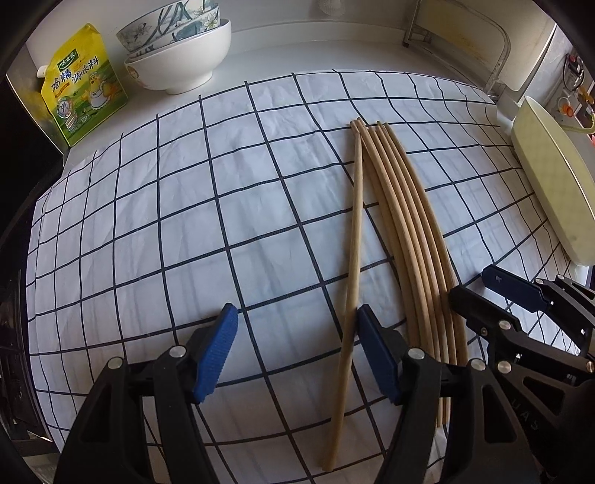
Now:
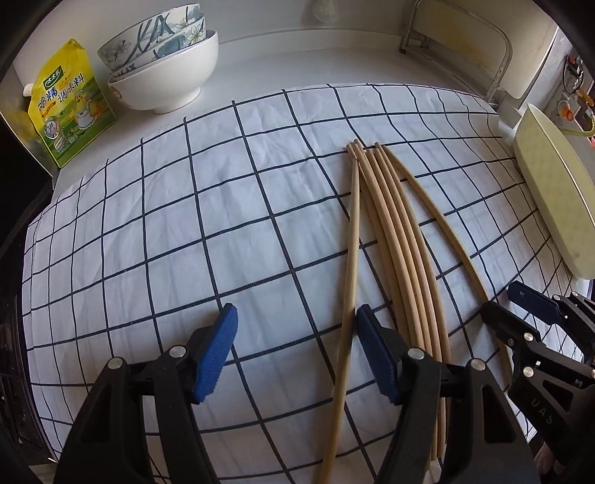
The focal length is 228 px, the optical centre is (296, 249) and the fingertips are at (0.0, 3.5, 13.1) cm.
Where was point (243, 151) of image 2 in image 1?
[254, 125]
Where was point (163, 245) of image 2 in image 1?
[176, 204]
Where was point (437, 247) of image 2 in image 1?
[436, 212]
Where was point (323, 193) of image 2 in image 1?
[328, 161]
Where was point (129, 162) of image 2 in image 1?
[144, 135]
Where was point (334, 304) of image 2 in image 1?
[340, 256]
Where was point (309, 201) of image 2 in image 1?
[315, 167]
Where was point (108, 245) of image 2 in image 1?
[121, 209]
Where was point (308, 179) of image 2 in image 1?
[314, 149]
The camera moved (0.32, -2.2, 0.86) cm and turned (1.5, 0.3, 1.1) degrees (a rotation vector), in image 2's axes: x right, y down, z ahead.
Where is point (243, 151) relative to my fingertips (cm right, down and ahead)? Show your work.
Same point in image 1: (254, 125)
Lens distortion: too large to triangulate
Depth by eye ≈ 15.1 cm
Right of the camera ≈ -3.9 cm
Down from the camera ≈ -7.1 cm
From the fingertips = (right, down, depth) - fingertips = (-3.9, -7.1, 15.1) - (0.0, 3.5, 13.1) = (-3.9, -10.6, 2.0) cm
Between the fingers? no
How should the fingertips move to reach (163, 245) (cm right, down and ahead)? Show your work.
Same point in image 1: (176, 204)
Lens distortion: too large to triangulate
Depth by eye ≈ 12.8 cm
Right of the camera ≈ -8.5 cm
Down from the camera ≈ -0.3 cm
From the fingertips = (right, down, depth) - fingertips = (-8.5, -0.3, 12.8) - (0.0, 3.5, 13.1) = (-8.5, -3.8, -0.3) cm
Between the fingers? no
